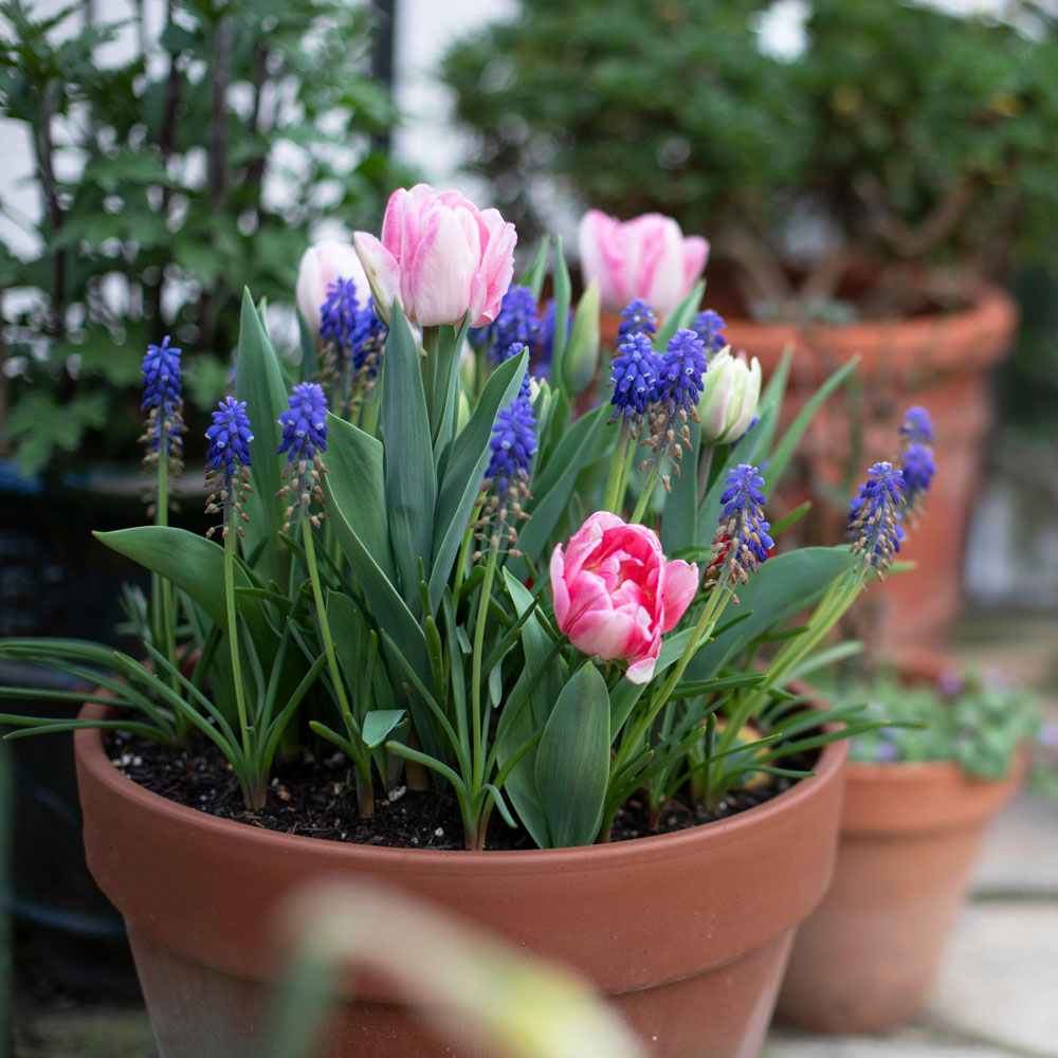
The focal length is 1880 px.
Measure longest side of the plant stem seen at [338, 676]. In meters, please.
0.132 meters
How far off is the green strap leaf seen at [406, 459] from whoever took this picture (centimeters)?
79.6 centimeters
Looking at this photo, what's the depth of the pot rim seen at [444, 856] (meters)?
0.750 meters
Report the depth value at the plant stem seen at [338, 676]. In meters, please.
0.796 meters
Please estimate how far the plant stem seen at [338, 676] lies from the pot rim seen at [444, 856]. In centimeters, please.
9.5 centimeters
